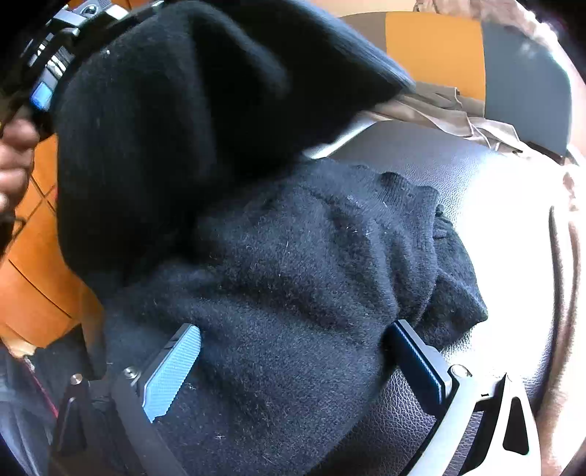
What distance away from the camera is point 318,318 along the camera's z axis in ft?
0.357

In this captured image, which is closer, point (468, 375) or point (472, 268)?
point (468, 375)

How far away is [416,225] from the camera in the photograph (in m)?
0.131

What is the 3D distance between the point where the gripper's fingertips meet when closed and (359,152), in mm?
209

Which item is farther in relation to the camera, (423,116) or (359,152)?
(423,116)

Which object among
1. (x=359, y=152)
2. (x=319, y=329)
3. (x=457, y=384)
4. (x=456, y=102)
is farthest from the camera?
(x=456, y=102)

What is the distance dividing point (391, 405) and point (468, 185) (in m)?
0.208

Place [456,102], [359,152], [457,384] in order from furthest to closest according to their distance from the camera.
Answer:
[456,102] > [359,152] > [457,384]

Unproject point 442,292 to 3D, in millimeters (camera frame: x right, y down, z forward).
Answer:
(90, 22, 112)

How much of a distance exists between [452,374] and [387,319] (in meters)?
0.049

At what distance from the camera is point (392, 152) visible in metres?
0.226

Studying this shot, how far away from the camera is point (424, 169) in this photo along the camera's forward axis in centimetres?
19.4

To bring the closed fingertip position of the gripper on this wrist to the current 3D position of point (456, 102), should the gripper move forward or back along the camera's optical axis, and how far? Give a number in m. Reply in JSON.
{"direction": "forward", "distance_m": 0.307}

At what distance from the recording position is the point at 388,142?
24.7 cm

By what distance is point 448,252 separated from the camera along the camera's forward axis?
0.421 feet

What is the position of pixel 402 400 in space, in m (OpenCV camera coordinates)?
(0.054, 0.070, 0.083)

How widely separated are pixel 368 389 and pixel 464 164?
0.254 m

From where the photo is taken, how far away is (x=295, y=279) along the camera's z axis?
0.113 metres

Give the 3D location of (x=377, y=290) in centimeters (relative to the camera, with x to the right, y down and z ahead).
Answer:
(4.4, 1.8, 11.0)

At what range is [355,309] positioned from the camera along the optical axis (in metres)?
0.108

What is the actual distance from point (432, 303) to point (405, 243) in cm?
4.0

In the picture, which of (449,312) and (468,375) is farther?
(449,312)

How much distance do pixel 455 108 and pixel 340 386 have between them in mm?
811

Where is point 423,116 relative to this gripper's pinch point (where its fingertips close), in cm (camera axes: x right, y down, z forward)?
(36.7, -42.8, 33.3)

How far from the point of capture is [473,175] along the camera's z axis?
0.569 ft
